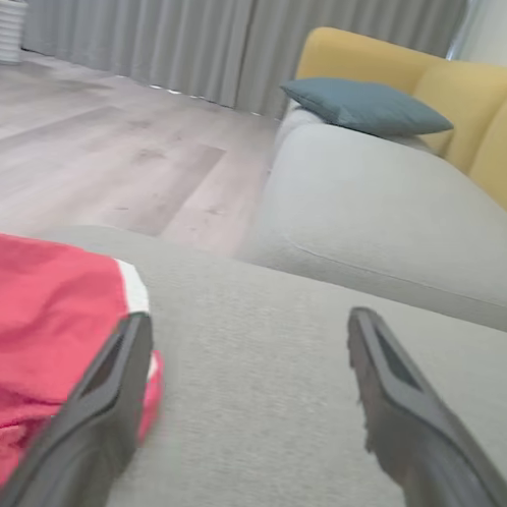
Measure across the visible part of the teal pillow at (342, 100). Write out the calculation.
Physical size ≈ 63.9 cm
Edge pixels: (284, 85), (451, 128)
Size in pixels = √((451 - 284)² + (128 - 85)²) = 172 px
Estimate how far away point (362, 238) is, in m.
0.72
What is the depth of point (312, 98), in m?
1.77
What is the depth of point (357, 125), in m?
1.65
